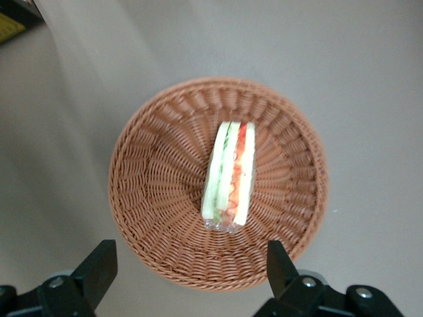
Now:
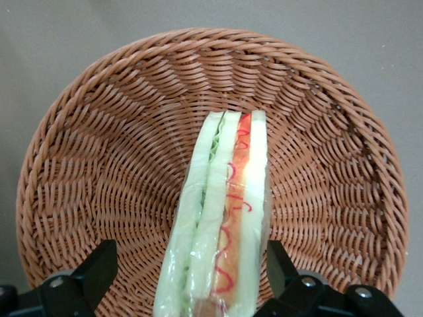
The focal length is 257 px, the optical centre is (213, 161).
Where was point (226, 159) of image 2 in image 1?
[232, 150]
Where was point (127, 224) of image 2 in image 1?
[167, 187]
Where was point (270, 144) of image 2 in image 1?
[256, 142]
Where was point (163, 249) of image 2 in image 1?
[189, 203]
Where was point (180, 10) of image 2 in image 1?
[205, 58]
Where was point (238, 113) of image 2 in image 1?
[239, 124]
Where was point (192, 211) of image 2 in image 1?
[216, 174]
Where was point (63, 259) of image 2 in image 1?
[131, 206]
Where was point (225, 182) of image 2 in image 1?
[232, 162]
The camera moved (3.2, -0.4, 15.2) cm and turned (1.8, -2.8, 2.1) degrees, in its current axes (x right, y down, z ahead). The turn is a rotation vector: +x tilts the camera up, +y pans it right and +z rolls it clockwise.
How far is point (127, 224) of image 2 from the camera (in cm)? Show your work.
Same point in image 1: (167, 187)
Lens distortion: small
Corrected for the turn = (167, 187) rotated by (-1.8, 2.8, -2.1) degrees = (181, 196)
Shift in x = 181 - 127 = 54 px
Pixels from centre = 181 - 213 = -32 px
Depth = (focal length · move right - pixels from centre · move ahead) / shift = (257 · 3.2 - (-32) · 15.2) / 54 = (822.4 - (-486.4)) / 54 = 1308.8 / 54 = 24.2 cm
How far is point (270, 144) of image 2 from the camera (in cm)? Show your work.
Same point in image 1: (256, 142)
Lens distortion: small
Corrected for the turn = (256, 142) rotated by (-1.8, 2.8, -2.1) degrees = (268, 148)
Shift in y = 148 - 144 = 4 px, too small to triangulate
Depth ≈ 22.8 cm
